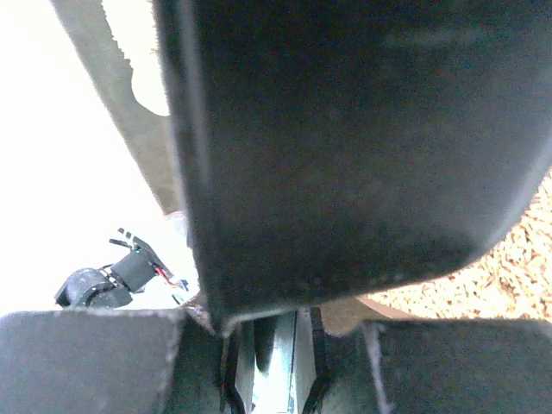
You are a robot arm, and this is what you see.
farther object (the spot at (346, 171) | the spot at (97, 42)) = spot at (97, 42)
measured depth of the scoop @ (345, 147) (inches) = 1.8
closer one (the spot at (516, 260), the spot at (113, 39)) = spot at (516, 260)
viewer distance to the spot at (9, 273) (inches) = 28.4
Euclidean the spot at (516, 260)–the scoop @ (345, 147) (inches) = 4.8
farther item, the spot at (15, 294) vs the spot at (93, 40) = spot at (15, 294)
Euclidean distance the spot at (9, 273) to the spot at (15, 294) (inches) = 2.2
